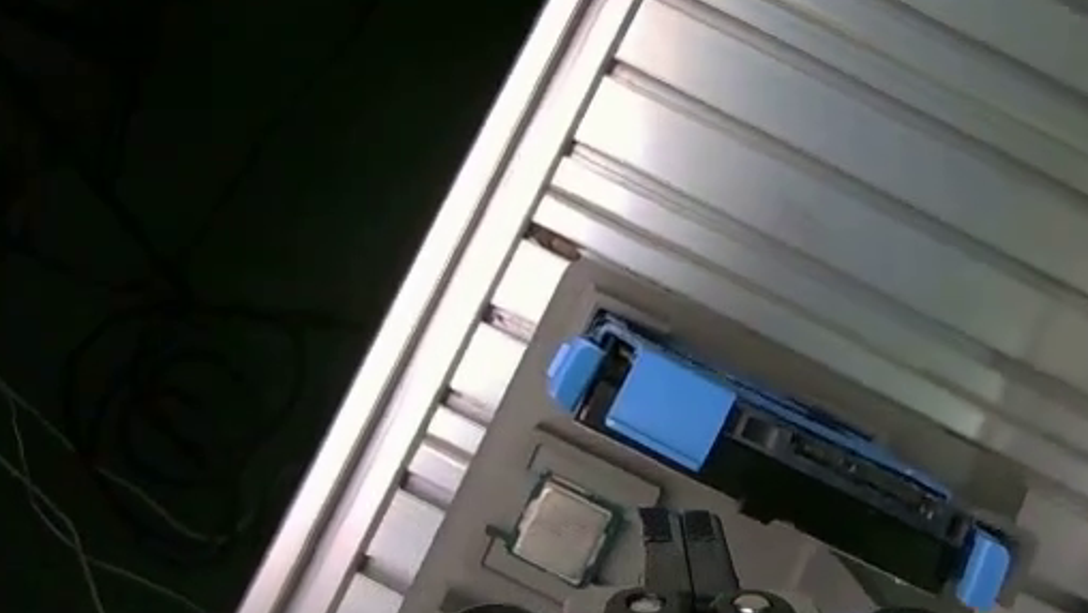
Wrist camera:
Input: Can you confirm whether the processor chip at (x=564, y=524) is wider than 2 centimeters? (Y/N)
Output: Y
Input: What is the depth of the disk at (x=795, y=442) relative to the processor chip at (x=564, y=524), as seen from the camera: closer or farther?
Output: closer
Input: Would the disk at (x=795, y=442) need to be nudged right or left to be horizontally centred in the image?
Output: left
